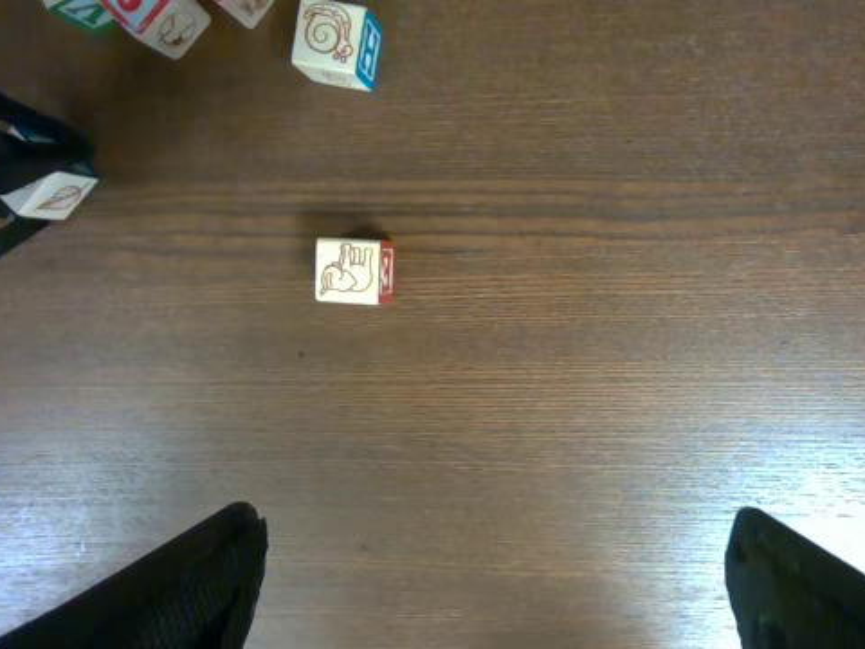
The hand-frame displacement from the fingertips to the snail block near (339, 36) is 2.8 inches to the left, 3.1 inches up and 8.7 inches forward.
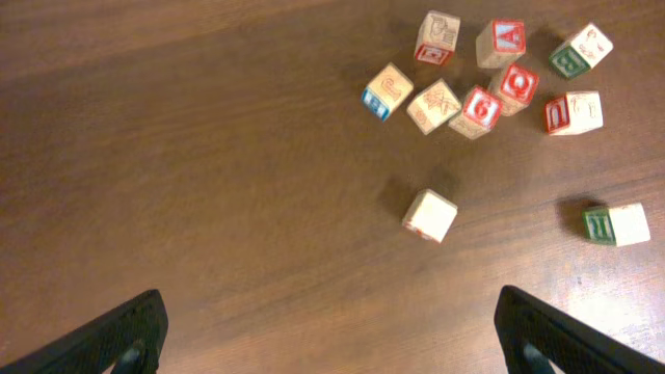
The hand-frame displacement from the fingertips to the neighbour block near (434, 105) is 3.5 inches to the right, 0.2 inches up and 9.1 inches forward.
